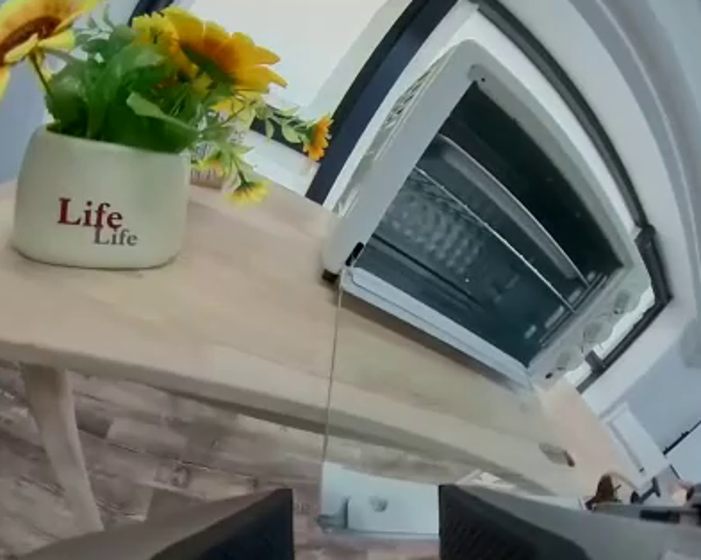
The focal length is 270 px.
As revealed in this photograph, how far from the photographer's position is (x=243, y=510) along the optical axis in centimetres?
5.5

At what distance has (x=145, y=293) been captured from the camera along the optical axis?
14.4 cm

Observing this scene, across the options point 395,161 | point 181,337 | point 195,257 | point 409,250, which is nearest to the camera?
point 181,337

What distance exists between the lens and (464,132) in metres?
0.25

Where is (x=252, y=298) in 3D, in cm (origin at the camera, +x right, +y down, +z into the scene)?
(-7.4, 1.2, 19.9)

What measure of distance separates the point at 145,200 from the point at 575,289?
47.7 cm

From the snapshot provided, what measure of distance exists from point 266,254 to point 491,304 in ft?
0.94

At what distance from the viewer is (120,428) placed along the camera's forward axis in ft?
1.75

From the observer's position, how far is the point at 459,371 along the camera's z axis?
284mm

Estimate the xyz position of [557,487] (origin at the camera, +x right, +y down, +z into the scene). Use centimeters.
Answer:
(21.8, 20.0, 17.7)

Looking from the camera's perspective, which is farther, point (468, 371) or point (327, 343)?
point (468, 371)

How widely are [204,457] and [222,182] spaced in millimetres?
705

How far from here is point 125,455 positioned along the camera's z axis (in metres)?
0.48

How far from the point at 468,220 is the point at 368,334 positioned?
6.48 inches

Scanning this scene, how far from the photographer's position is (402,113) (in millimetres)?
245

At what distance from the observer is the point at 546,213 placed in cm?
27.9

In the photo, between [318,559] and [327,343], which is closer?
[327,343]

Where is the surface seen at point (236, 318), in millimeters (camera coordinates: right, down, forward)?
(-75, 23, 169)

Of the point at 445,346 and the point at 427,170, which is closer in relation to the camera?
the point at 427,170

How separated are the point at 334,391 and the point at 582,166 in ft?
1.06

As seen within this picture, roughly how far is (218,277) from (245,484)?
71.5cm

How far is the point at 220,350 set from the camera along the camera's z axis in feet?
0.45

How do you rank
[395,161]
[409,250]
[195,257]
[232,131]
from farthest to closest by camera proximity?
[409,250] > [395,161] > [195,257] > [232,131]
